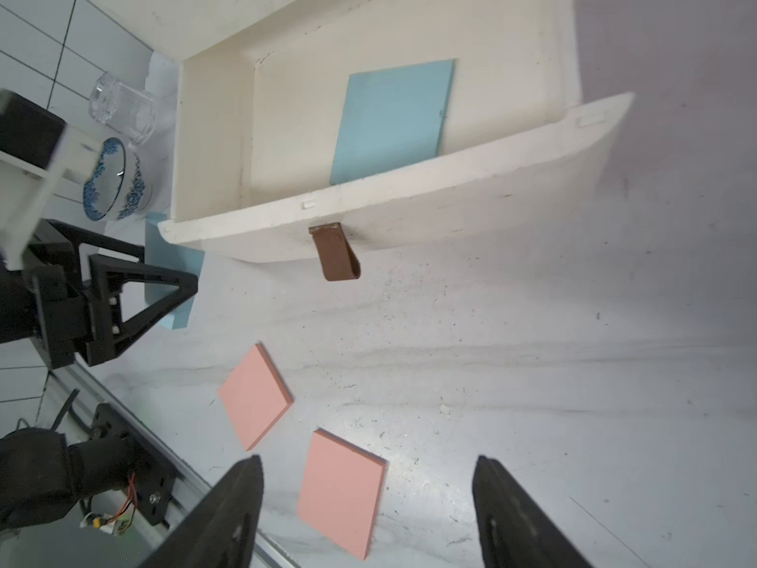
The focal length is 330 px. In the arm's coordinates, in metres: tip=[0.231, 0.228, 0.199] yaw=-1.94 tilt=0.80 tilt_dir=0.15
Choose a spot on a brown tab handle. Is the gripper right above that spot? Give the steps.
Brown tab handle: pixel (338, 259)
Spot straight below the gripper: (473, 407)
Gap right in the picture ≈ -0.050 m
Gap up in the picture ≈ 0.086 m
Picture right, in the arm's axes = (cos(yaw), sin(yaw)) = (cos(-1.94), sin(-1.94)) = (-0.361, -0.933)
Picture up, in the arm's axes = (-sin(yaw), cos(yaw)) = (0.933, -0.361)
Move = gap right × picture right + gap up × picture up = -0.050 × (-0.361, -0.933) + 0.086 × (0.933, -0.361) = (0.098, 0.016) m
Target = tip + move = (0.231, 0.228) + (0.098, 0.016) = (0.329, 0.244) m
Distance to move = √(0.098² + 0.016²) = 0.099 m
Lined up (within 0.02 m)? 0.099 ≥ 0.02, so no
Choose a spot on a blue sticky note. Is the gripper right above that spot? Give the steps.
Blue sticky note: pixel (396, 100)
Spot straight below the gripper: (473, 407)
Gap right in the picture ≈ -0.022 m
Gap up in the picture ≈ 0.191 m
Picture right, in the arm's axes = (cos(yaw), sin(yaw)) = (cos(-1.94), sin(-1.94)) = (-0.361, -0.933)
Picture up, in the arm's axes = (-sin(yaw), cos(yaw)) = (0.933, -0.361)
Move = gap right × picture right + gap up × picture up = -0.022 × (-0.361, -0.933) + 0.191 × (0.933, -0.361) = (0.186, -0.048) m
Target = tip + move = (0.231, 0.228) + (0.186, -0.048) = (0.417, 0.180) m
Distance to move = √(0.186² + (-0.048)²) = 0.192 m
Lined up (within 0.02 m)? 0.192 ≥ 0.02, so no
